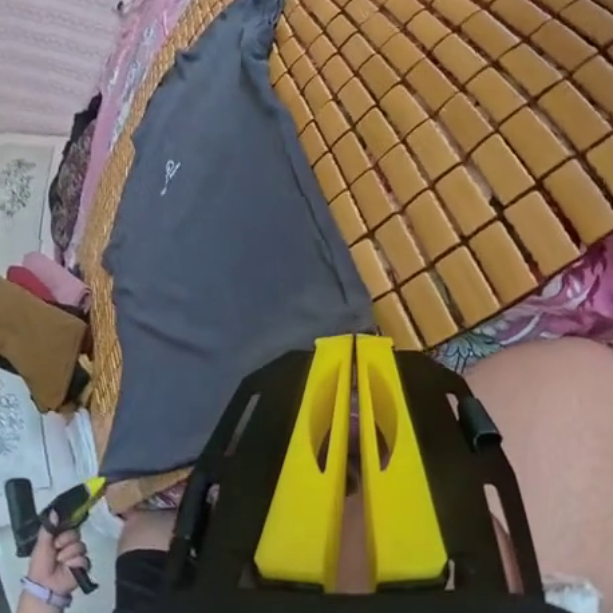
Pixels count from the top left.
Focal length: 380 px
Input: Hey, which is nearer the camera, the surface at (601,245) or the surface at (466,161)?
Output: The surface at (601,245)
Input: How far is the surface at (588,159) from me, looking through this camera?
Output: 123 millimeters
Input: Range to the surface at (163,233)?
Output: 445 millimeters
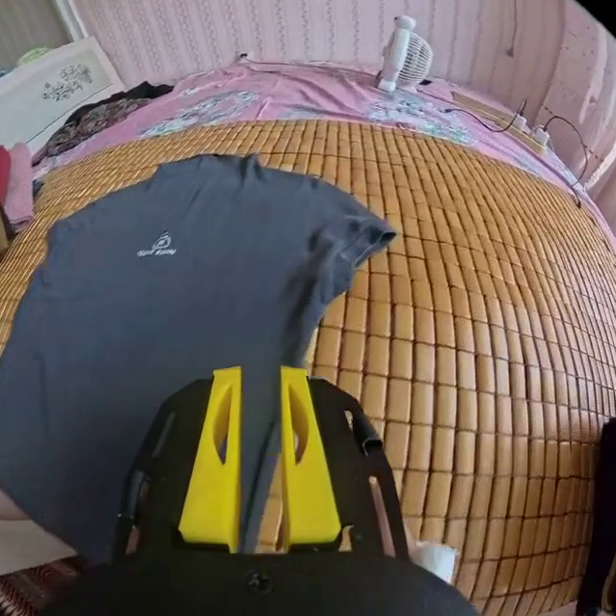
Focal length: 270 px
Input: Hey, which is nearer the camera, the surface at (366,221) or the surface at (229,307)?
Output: The surface at (229,307)
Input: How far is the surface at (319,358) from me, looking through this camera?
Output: 230 millimeters
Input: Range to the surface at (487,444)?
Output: 190 millimeters
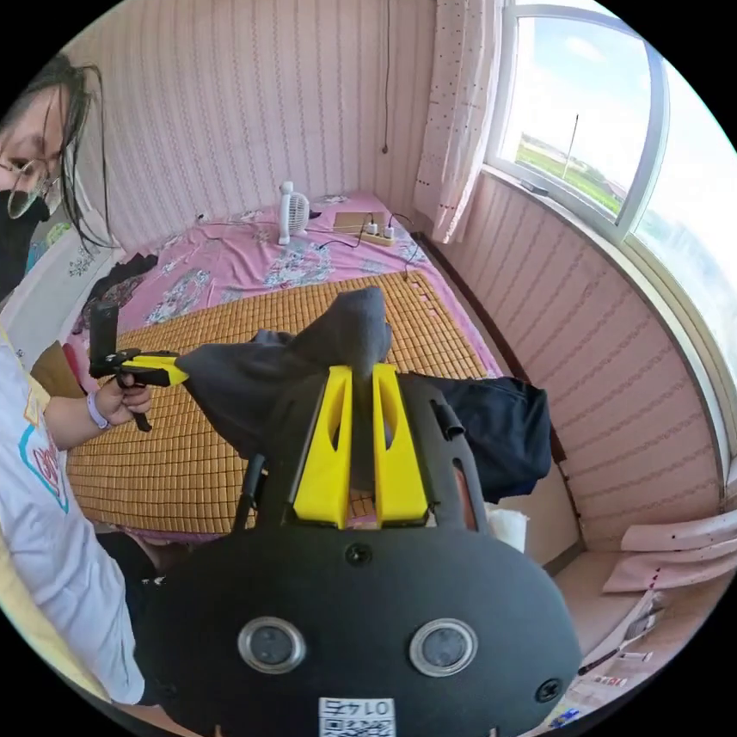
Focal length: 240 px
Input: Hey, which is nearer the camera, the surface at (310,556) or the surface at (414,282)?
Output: The surface at (310,556)
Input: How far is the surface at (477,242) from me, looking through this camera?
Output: 1298 millimeters
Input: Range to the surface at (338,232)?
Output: 1092 millimeters
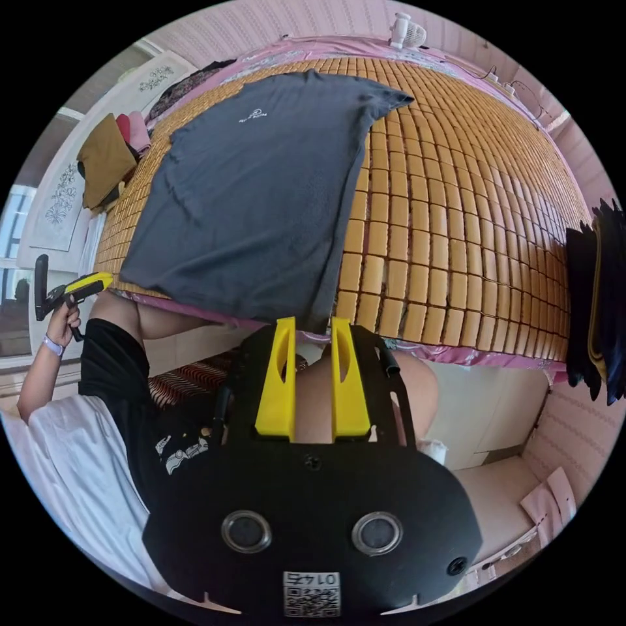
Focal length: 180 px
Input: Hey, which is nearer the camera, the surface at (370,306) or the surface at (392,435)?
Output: The surface at (392,435)
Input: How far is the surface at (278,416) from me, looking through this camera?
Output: 62 millimeters
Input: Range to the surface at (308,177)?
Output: 169 millimeters
